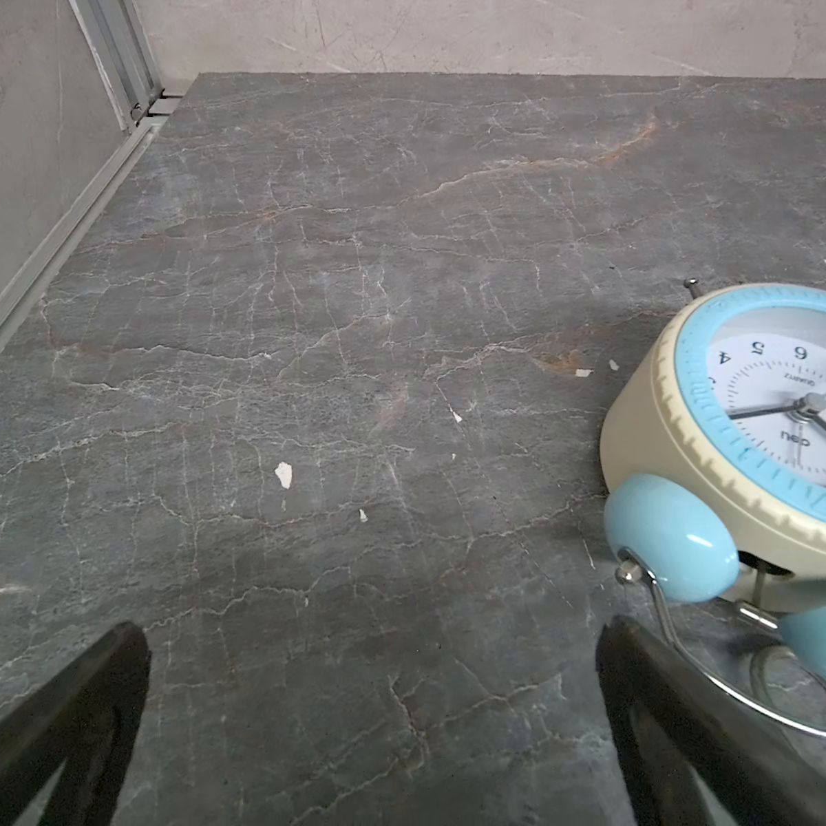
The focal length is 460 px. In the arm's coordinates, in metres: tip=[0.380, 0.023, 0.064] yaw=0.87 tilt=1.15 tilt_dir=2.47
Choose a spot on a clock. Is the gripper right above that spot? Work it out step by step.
Clock: at (789, 403)
Going straight down, the gripper lands at: (378, 699)
Offset right in the image ≈ 0.119 m
Offset up in the image ≈ 0.059 m
Image right, in the arm's axes = (cos(yaw), sin(yaw)) = (cos(0.87), sin(0.87)) = (0.645, 0.764)
Image up, in the arm's axes = (-sin(yaw), cos(yaw)) = (-0.764, 0.645)
Move = offset right · image right + offset up · image up = 0.119 · (0.645, 0.764) + 0.059 · (-0.764, 0.645) = (0.032, 0.129) m
New position = tip + move = (0.380, 0.023) + (0.032, 0.129) = (0.412, 0.152) m
Distance to move = √(0.032² + 0.129²) = 0.133 m
Lined up (within 0.02 m)? 0.133 ≥ 0.02, so no
